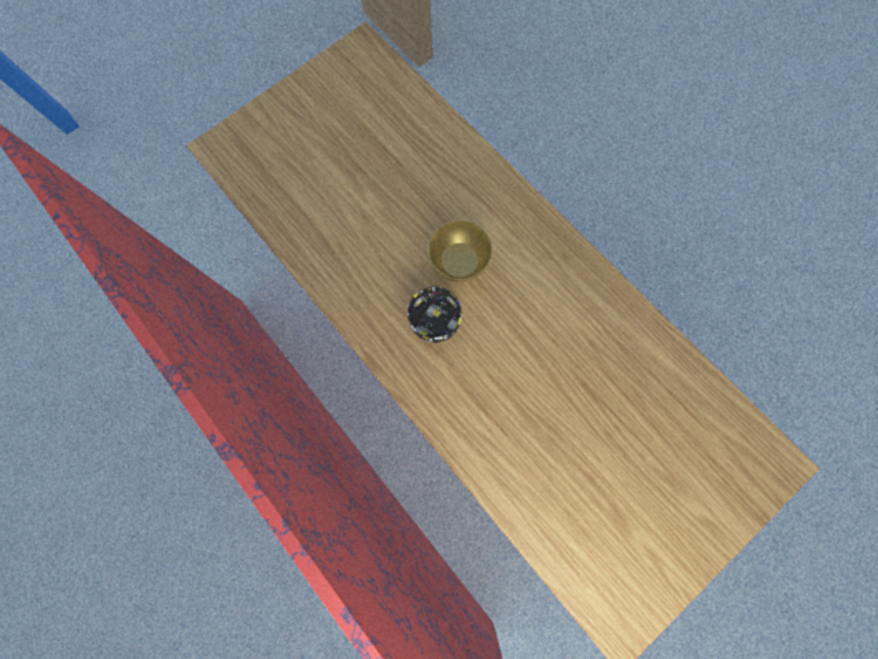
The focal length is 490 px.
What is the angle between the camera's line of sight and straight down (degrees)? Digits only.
14

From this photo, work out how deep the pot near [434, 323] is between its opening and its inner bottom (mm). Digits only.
50

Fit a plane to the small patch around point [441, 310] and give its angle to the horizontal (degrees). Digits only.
0

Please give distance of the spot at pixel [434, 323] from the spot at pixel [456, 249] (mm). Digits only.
171

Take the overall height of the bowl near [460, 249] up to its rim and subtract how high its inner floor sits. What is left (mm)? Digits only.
54

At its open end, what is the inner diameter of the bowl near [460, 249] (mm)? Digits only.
126

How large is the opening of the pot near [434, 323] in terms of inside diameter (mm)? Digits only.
102

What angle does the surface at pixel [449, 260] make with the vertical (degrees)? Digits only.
88

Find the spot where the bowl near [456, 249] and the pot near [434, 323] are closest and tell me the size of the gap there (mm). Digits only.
22

